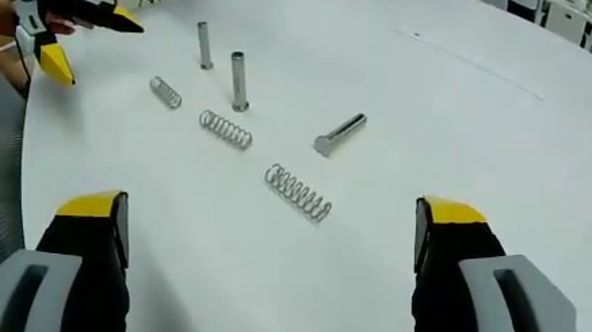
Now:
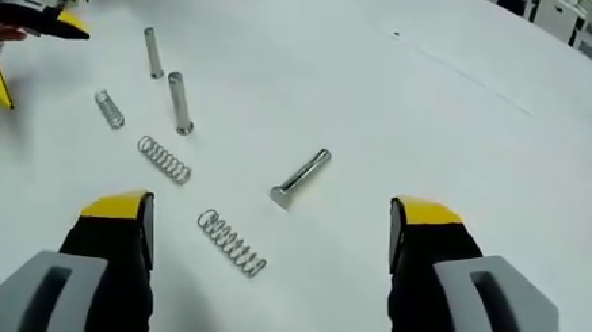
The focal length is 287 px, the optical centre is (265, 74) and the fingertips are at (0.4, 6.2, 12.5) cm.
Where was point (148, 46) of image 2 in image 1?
[200, 39]
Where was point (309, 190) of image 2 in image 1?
[348, 143]
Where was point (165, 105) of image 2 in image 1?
[220, 88]
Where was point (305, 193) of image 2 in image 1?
[345, 145]
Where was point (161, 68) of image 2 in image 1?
[210, 60]
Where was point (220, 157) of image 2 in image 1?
[276, 127]
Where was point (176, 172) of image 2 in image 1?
[239, 139]
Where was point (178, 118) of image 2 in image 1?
[236, 96]
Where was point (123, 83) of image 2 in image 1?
[175, 72]
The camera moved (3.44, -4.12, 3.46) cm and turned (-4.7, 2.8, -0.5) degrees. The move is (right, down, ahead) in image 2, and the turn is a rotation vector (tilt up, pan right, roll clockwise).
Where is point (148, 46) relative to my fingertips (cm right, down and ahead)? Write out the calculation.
In image 1: (200, 39)
Lens distortion: too large to triangulate
Depth by eye ≈ 29.2 cm
Right of the camera ≈ -12.7 cm
Down from the camera ≈ -3.1 cm
Offset = (right, down, depth) - fingertips = (-12.7, -3.1, 29.2) - (0.4, 6.2, 12.5) = (-13.1, -9.3, 16.7) cm
Between the fingers? no
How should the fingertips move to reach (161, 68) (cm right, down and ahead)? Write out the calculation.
In image 1: (210, 60)
Lens distortion: too large to triangulate
Depth by eye ≈ 31.6 cm
Right of the camera ≈ -12.0 cm
Down from the camera ≈ -0.7 cm
Offset = (right, down, depth) - fingertips = (-12.0, -0.7, 31.6) - (0.4, 6.2, 12.5) = (-12.4, -6.9, 19.1) cm
Between the fingers? no
